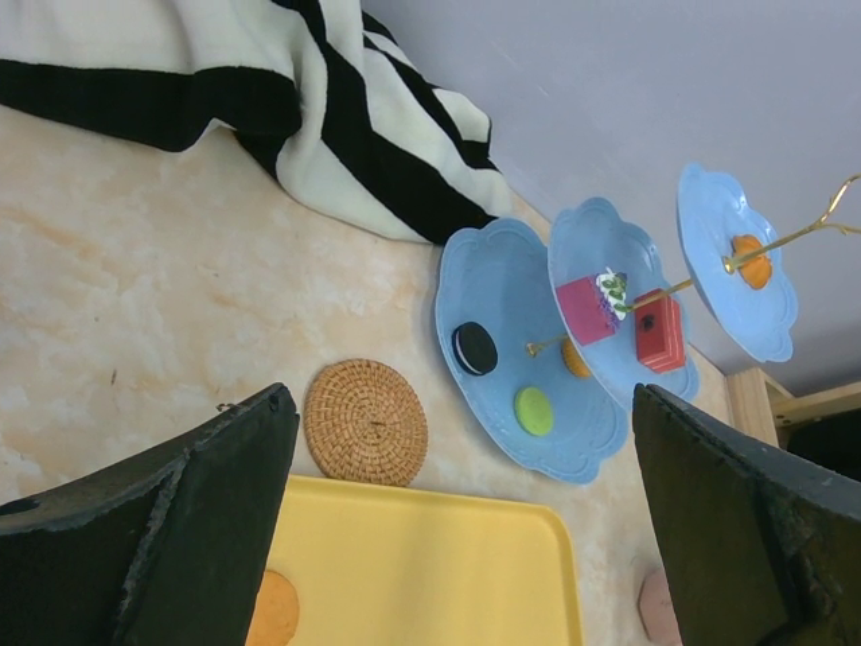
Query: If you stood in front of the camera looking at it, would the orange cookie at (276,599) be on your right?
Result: Yes.
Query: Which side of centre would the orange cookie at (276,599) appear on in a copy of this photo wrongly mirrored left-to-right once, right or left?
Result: Right.
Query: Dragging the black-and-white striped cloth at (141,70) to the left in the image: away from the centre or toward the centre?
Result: Away from the centre.
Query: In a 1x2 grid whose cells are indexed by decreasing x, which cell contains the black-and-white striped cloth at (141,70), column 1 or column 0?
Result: Column 1.
